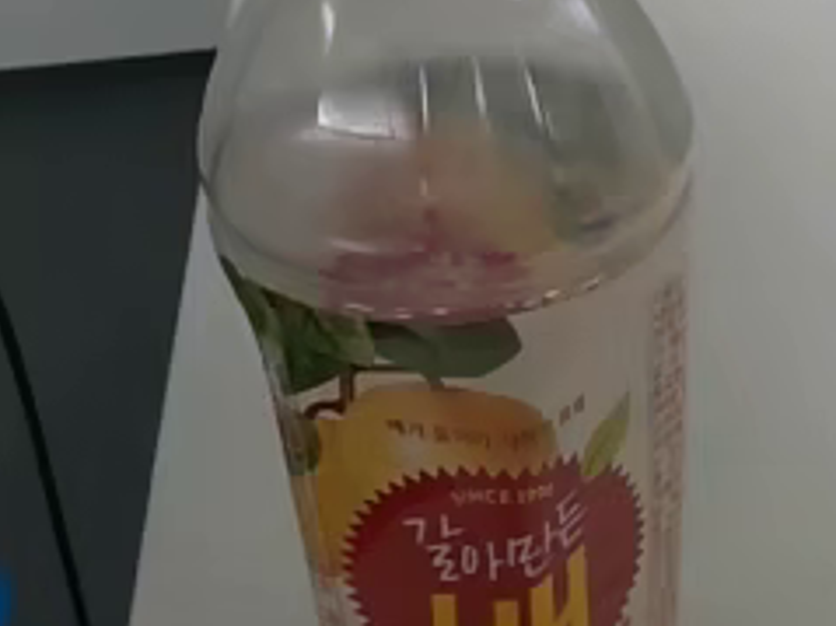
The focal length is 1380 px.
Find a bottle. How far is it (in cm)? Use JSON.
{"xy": [452, 194], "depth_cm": 16.3}
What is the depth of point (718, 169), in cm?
44.7
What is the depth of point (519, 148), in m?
0.163
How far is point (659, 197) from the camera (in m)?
0.178
